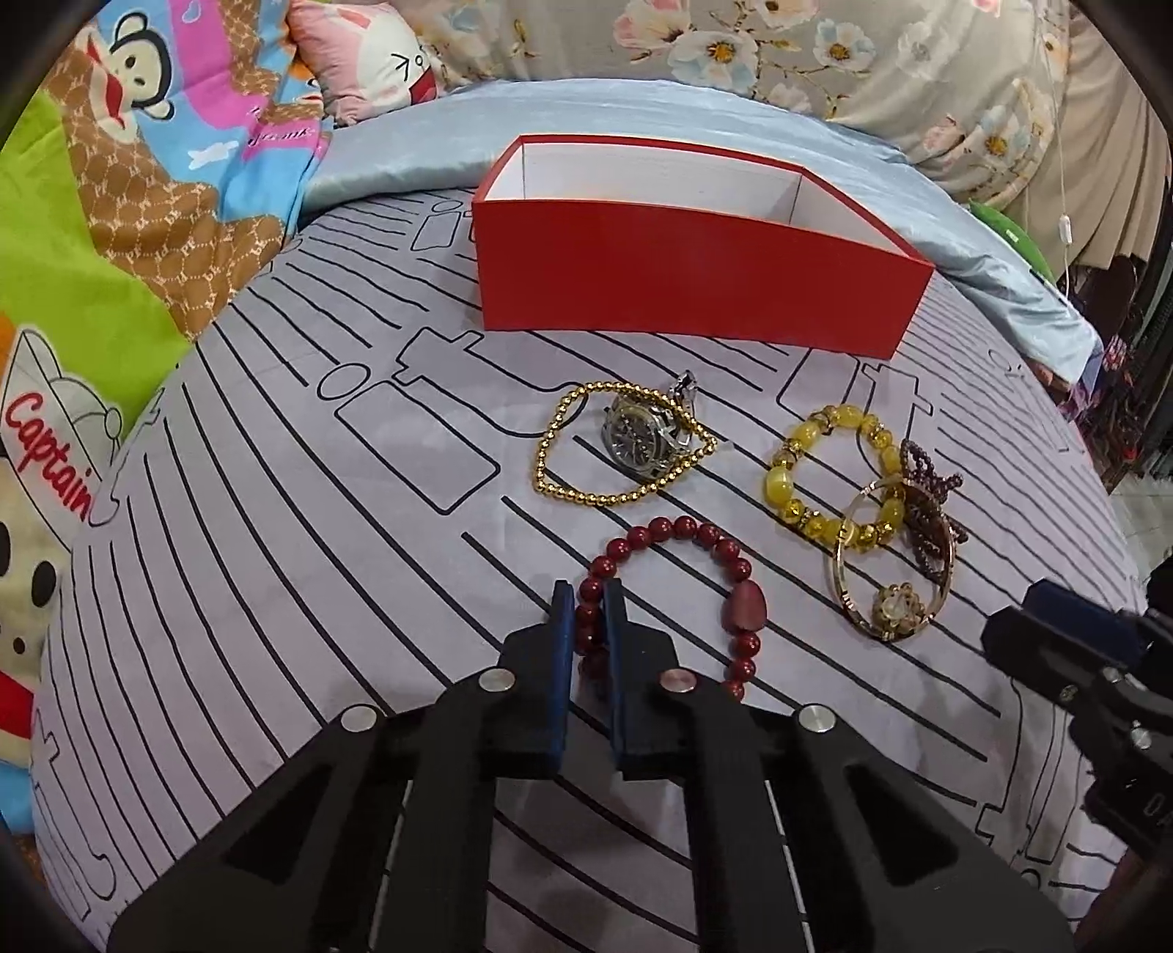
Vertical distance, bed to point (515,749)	4.5 cm
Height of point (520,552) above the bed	0.0 cm
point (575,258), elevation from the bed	3.9 cm
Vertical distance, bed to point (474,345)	0.0 cm
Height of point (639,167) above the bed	3.8 cm
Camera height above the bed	12.5 cm
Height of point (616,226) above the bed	5.5 cm
